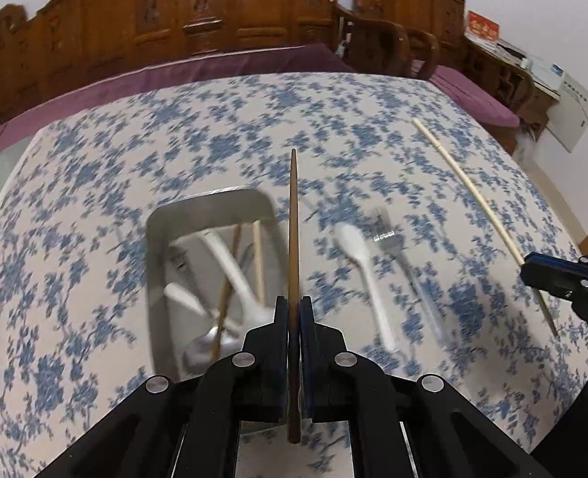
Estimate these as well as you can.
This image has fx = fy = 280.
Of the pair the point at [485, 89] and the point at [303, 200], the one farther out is the point at [485, 89].
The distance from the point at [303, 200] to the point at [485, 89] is 1.44 m.
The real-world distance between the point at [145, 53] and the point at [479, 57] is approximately 1.65 m.
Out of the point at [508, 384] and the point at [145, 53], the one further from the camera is the point at [145, 53].
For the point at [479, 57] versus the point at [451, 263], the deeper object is the point at [479, 57].
